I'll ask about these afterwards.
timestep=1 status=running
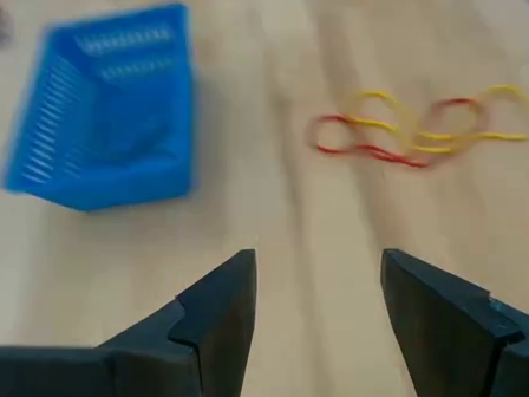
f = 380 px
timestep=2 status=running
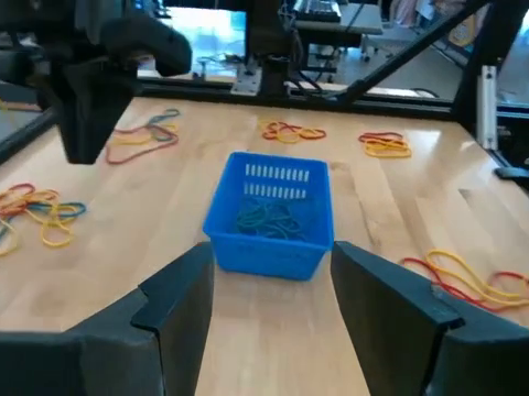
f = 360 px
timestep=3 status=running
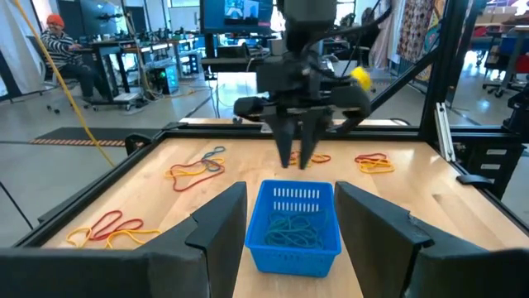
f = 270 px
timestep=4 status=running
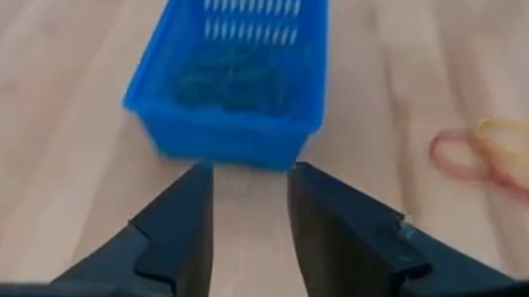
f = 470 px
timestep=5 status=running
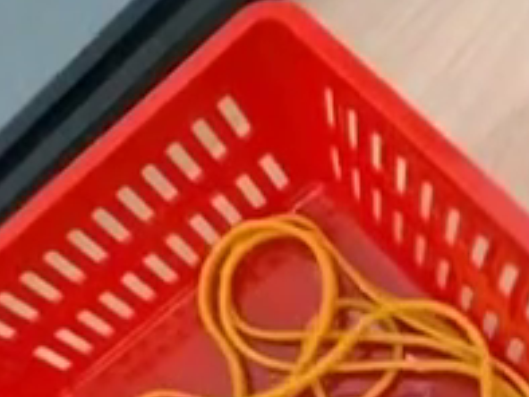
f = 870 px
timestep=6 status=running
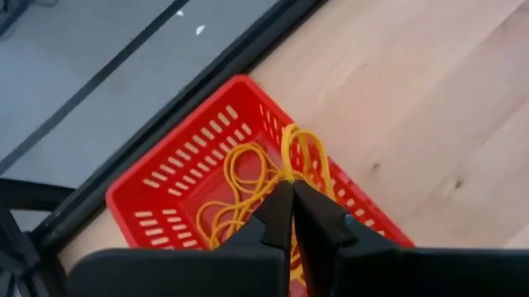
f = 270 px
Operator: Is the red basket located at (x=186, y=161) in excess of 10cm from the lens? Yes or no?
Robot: yes
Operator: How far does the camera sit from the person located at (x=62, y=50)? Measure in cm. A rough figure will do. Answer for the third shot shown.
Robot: 376
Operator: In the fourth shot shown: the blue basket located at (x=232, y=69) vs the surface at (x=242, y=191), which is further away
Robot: blue basket located at (x=232, y=69)
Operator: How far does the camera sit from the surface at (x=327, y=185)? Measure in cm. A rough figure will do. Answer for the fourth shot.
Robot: 9
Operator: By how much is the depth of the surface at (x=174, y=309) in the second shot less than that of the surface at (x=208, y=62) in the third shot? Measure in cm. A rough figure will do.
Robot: 124
